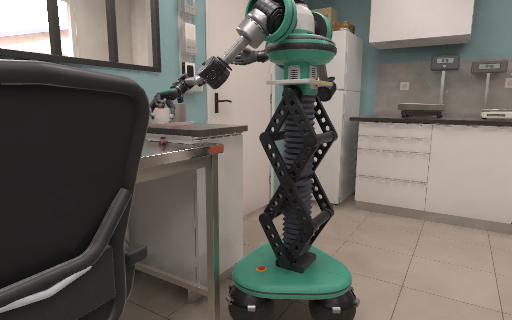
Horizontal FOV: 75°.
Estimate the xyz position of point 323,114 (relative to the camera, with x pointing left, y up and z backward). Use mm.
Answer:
(-307, 207, -1527)

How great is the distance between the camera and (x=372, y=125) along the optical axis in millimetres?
3007

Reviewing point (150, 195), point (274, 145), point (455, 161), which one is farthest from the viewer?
point (455, 161)

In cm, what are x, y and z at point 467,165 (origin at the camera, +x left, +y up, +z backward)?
(-168.0, -4.4, -266.9)

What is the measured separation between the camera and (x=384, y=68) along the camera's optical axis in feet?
11.28

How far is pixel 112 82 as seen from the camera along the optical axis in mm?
641

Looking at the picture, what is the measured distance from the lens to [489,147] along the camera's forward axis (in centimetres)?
257.7

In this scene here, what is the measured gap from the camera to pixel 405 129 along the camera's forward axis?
2869 millimetres

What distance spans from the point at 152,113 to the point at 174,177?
35.4cm

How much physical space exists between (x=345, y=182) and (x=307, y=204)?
203.0 cm

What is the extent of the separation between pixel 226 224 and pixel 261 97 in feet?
5.21

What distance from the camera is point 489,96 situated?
118.65 inches

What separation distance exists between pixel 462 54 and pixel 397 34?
25.58 inches

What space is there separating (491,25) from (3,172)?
11.970ft

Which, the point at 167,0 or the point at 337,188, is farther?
the point at 337,188

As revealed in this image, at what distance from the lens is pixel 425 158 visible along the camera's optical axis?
282.0cm

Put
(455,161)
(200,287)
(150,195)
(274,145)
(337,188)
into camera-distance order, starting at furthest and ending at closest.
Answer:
1. (337,188)
2. (455,161)
3. (150,195)
4. (200,287)
5. (274,145)

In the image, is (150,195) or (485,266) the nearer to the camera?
(150,195)

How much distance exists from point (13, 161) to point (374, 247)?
2.30 m

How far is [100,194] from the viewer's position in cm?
72.0

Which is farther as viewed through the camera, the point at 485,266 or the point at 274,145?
the point at 485,266

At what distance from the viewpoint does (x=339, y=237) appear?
2560 millimetres

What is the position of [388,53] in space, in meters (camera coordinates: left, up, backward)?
(-1.343, 1.080, -3.406)
